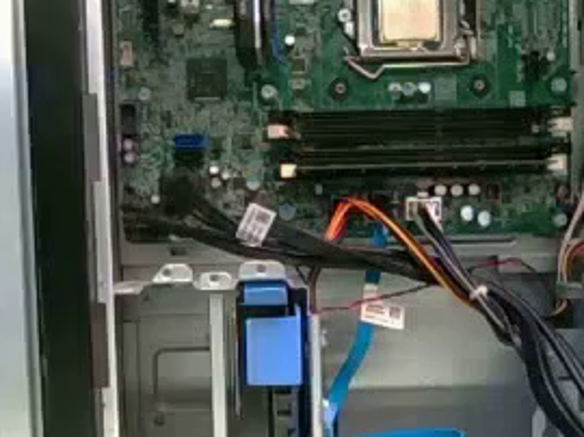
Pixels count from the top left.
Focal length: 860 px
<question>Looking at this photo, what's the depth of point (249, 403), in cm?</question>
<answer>The depth is 33.6 cm.</answer>
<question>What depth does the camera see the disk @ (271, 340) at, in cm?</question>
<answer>32.6 cm from the camera.</answer>
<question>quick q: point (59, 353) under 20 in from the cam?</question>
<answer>yes</answer>
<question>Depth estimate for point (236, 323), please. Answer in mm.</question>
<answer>About 330 mm.</answer>
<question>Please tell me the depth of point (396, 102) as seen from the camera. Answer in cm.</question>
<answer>I'd say 43.0 cm.</answer>
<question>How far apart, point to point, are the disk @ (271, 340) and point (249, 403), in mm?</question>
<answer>About 30 mm apart.</answer>
